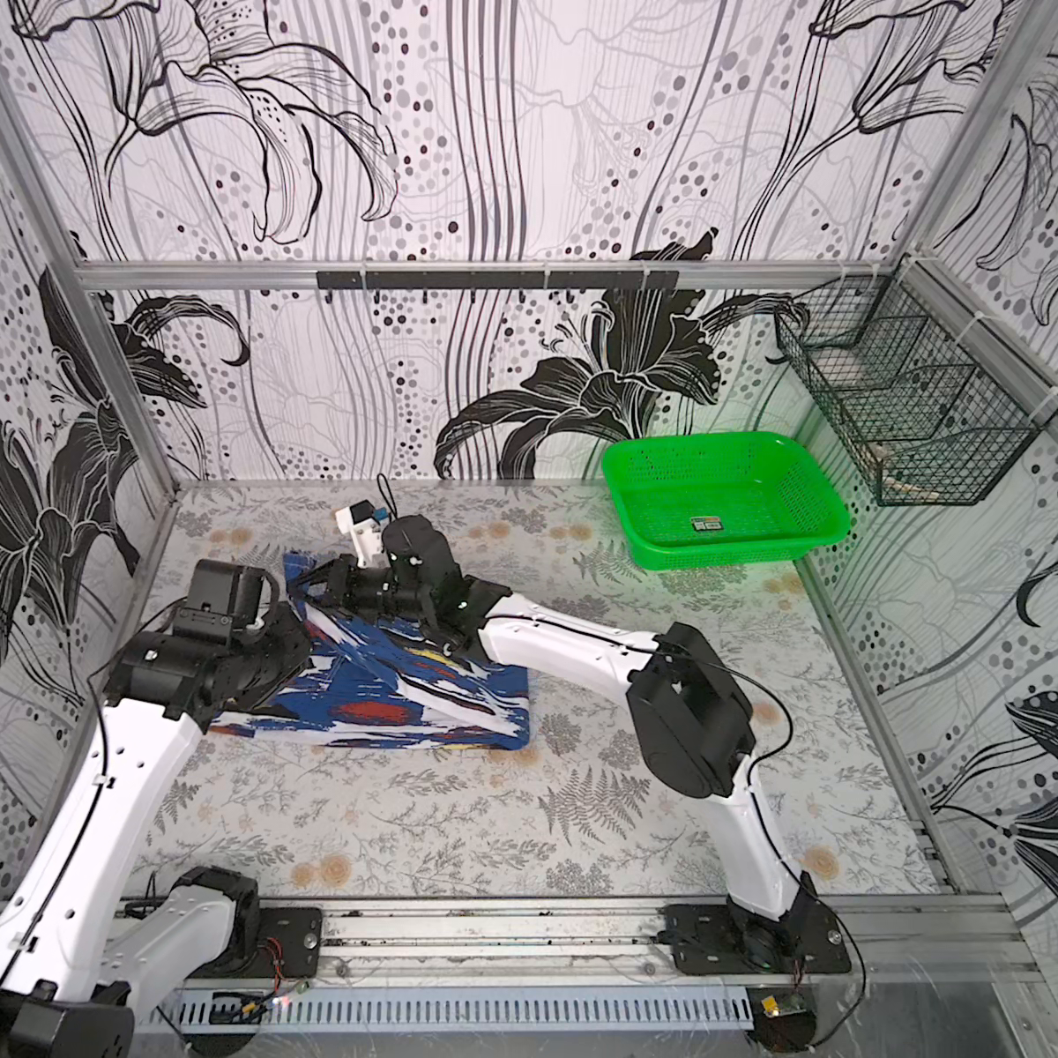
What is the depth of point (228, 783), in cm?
88.2
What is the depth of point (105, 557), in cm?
107.0
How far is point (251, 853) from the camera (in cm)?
82.5
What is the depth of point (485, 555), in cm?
112.3
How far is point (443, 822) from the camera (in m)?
0.846
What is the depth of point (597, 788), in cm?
87.2
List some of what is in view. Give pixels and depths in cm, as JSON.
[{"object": "green plastic basket", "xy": [676, 504], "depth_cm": 119.4}]
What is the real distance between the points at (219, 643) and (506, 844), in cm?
49.2
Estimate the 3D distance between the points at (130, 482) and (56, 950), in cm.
90.8
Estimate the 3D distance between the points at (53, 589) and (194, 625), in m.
0.499
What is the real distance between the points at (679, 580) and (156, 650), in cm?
86.0
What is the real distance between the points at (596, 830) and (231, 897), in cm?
45.5
